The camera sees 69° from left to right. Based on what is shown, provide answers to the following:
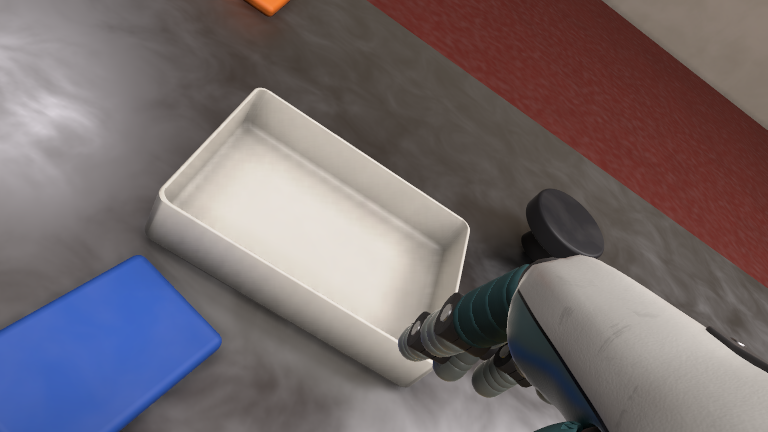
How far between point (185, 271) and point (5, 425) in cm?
13.6

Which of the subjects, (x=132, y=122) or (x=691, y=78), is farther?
(x=691, y=78)

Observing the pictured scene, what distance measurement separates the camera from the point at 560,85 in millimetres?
3328

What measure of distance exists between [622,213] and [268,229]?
55.4 centimetres

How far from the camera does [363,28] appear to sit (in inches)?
28.13

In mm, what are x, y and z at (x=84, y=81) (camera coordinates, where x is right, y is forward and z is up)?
(-230, 427, 103)

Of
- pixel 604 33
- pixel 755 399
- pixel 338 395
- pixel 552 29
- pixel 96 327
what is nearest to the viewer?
pixel 755 399

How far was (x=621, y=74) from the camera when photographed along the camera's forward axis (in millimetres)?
4148

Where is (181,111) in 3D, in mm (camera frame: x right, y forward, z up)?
(-168, 461, 87)

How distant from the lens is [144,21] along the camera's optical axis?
1.653 feet

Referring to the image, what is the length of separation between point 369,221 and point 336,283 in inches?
3.24

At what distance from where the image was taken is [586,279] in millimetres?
120

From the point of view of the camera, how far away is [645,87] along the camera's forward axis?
14.027 ft

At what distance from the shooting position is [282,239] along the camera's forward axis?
43.0 cm

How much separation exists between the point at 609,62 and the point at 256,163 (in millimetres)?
4269

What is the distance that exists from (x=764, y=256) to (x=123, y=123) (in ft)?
12.78

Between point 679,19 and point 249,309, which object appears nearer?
point 249,309

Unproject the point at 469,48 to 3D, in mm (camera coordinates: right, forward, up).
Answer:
(453, 2948, 888)

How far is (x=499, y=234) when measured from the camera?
0.59 meters

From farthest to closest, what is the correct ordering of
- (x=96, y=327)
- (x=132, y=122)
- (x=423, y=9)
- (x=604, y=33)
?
(x=604, y=33)
(x=423, y=9)
(x=132, y=122)
(x=96, y=327)

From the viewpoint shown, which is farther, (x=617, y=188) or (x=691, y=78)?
(x=691, y=78)

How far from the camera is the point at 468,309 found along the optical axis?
0.17m

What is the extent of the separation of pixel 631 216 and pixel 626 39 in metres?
4.73
